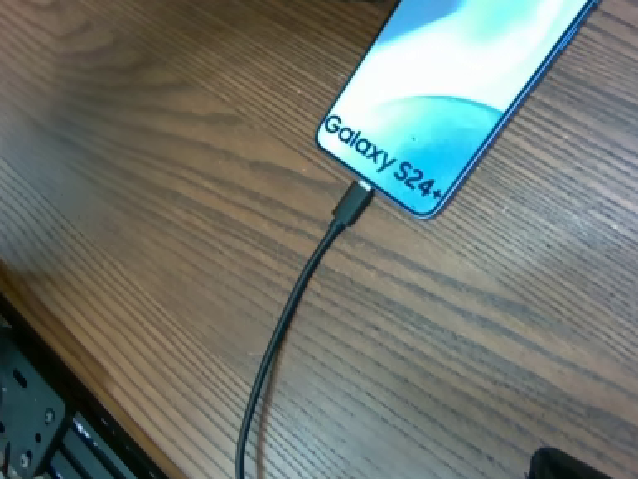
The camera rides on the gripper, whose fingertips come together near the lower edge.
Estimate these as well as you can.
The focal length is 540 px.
[request] How far is the phone from my fingertips?
[reply] 21.9cm
